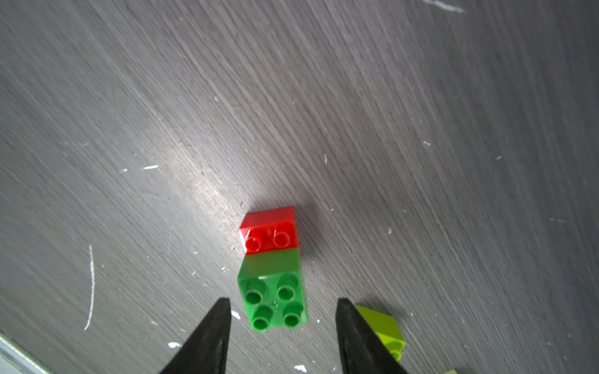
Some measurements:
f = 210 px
Measured from the camera, the spot at pixel column 299, row 146 is 121 millimetres away.
Of the pair the green brick at column 273, row 298 and the spot at pixel column 74, row 303, the one farther out is the spot at pixel column 74, row 303.
The spot at pixel column 123, row 237 has a depth from the camera of 143 millimetres.
The distance between the lens and the red brick at column 269, row 231 is 115 millimetres.
From the look of it, the spot at pixel column 272, row 41 is 106 millimetres from the camera.
